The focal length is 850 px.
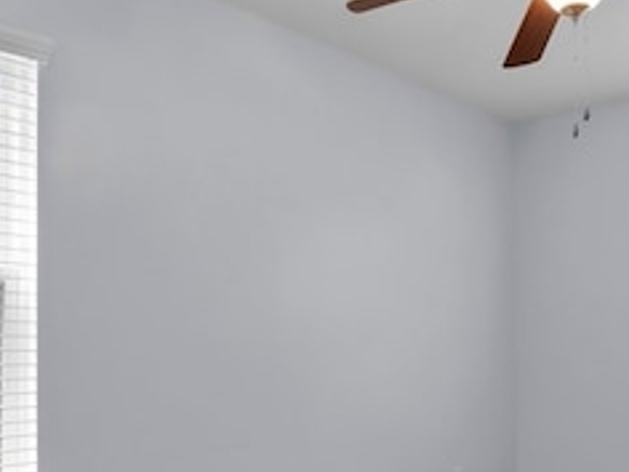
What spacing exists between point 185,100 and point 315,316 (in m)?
1.15

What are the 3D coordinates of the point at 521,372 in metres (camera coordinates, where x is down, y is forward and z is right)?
(0.87, 5.29, 1.29)

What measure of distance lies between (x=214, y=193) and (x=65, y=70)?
0.77 meters

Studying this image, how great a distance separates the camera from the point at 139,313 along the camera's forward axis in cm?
315

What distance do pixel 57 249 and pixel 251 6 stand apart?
1.41 meters

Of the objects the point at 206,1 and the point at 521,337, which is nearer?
the point at 206,1

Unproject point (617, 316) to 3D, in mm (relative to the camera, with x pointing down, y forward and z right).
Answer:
(479, 4930, 1740)

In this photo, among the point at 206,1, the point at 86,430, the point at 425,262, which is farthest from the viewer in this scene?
the point at 425,262

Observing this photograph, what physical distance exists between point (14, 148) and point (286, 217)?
4.35 feet

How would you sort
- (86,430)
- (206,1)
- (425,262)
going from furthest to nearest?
(425,262), (206,1), (86,430)

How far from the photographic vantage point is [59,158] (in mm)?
2965

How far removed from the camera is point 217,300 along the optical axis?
3468mm

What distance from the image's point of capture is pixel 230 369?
11.5 ft

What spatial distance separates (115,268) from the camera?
3.09 metres

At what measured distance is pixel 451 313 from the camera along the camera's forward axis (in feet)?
15.9

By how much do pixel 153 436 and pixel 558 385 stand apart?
2.88m

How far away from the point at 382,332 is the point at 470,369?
863mm

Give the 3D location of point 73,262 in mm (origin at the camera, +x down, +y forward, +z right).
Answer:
(102, 2955, -843)

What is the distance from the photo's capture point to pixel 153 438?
3.14 metres

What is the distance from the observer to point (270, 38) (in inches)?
152

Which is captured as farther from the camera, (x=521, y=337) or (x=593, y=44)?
(x=521, y=337)

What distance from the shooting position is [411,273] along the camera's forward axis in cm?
457

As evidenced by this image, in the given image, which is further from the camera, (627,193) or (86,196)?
(627,193)
